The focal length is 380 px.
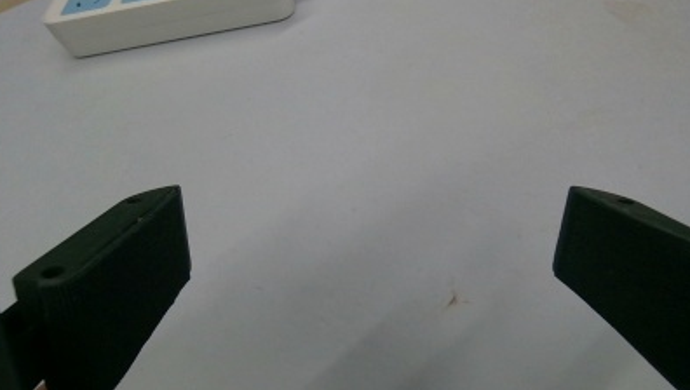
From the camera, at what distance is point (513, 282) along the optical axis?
14.2cm

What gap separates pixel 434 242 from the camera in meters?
0.15

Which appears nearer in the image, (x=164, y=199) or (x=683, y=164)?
(x=164, y=199)

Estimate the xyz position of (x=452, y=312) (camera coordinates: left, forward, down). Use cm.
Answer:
(-4.0, 14.0, 4.3)

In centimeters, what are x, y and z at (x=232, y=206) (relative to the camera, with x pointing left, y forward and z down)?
(5.3, 17.8, 0.5)

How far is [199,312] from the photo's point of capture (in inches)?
6.02

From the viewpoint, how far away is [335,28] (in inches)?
9.55

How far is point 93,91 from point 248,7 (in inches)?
4.50

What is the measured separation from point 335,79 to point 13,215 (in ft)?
0.61

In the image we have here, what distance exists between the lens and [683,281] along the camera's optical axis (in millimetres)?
65

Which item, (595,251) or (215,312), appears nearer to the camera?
(595,251)

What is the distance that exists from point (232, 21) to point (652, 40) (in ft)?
0.80

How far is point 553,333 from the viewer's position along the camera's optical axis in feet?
0.43

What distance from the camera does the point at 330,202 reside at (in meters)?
0.17

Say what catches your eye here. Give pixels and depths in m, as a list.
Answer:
- power strip [166,16]: 0.243 m

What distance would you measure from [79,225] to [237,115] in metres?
0.10

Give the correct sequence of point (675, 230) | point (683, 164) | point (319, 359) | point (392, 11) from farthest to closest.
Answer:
point (392, 11) > point (683, 164) > point (319, 359) > point (675, 230)

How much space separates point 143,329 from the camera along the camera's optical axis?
73 mm
